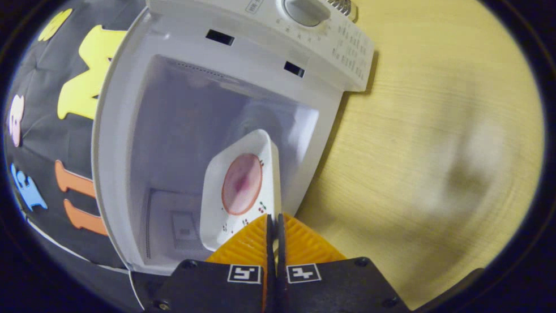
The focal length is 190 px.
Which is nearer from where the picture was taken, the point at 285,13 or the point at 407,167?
the point at 285,13

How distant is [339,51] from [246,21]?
0.094 metres

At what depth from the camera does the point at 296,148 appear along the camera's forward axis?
0.216 meters

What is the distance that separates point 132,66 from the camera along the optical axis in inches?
2.98

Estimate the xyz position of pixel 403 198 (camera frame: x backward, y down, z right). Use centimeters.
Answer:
(-14.4, 5.0, 12.6)

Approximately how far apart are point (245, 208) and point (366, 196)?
0.428 ft

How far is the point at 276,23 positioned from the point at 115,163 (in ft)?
0.559

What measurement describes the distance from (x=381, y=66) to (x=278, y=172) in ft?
0.656

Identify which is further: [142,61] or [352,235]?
[352,235]

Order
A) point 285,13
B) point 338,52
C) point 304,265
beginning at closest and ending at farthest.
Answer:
point 304,265, point 285,13, point 338,52

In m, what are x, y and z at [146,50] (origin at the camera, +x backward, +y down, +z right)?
(-0.077, -0.082, -0.091)

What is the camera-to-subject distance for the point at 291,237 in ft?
0.355

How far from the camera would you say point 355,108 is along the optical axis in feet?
0.686

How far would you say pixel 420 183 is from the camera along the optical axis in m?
0.133

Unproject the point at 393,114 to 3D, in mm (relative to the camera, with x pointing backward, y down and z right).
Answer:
(-167, -50, 130)

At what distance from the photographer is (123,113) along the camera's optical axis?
8.5 cm

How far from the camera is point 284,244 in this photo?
0.324 ft

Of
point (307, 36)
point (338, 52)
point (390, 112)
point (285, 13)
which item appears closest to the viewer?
point (285, 13)

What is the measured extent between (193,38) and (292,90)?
10.7cm

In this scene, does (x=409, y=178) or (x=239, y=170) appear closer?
(x=409, y=178)

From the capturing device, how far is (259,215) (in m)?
0.153

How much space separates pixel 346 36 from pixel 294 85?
0.280ft

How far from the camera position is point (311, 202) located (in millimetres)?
240
